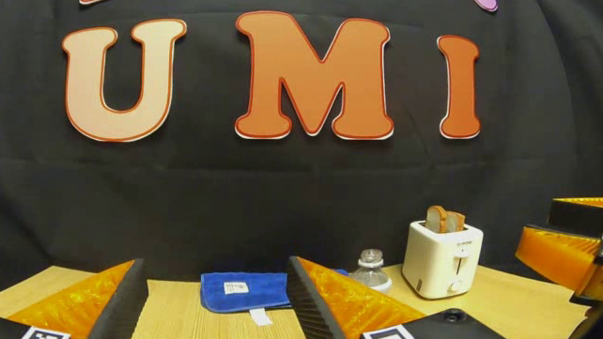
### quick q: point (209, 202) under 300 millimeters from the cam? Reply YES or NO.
NO

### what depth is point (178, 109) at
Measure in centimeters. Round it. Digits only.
57

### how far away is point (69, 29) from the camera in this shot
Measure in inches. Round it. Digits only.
19

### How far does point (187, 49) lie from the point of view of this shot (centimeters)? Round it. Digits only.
55

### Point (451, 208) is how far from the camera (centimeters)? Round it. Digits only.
68

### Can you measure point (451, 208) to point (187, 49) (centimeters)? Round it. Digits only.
75

